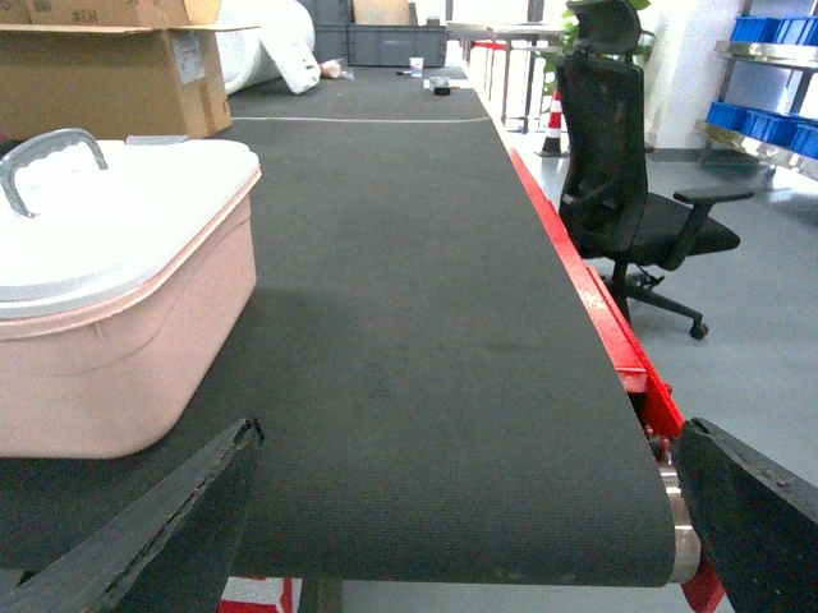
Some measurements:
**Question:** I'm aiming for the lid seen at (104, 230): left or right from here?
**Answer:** My answer: left.

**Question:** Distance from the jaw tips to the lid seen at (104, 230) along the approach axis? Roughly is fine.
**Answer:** 9 inches forward.

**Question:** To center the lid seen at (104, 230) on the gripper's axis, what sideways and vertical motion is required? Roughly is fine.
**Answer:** It's 9 inches left and 2 inches down.

